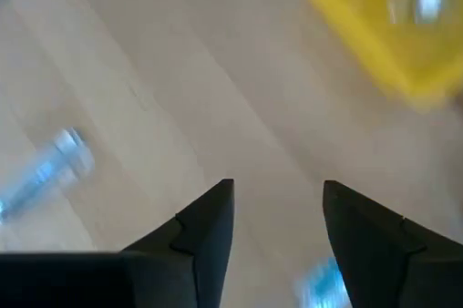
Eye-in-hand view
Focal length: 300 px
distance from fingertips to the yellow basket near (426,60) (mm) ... 129
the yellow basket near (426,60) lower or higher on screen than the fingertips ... higher
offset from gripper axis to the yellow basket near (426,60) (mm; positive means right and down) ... (90, -40)
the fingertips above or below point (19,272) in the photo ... above
